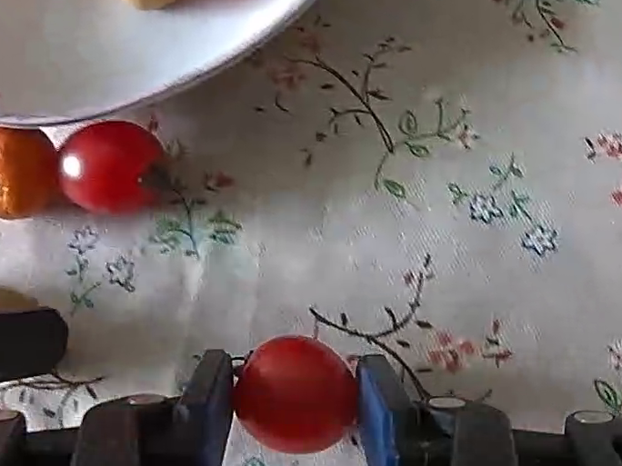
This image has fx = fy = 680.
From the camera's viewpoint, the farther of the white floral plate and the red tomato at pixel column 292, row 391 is the white floral plate.
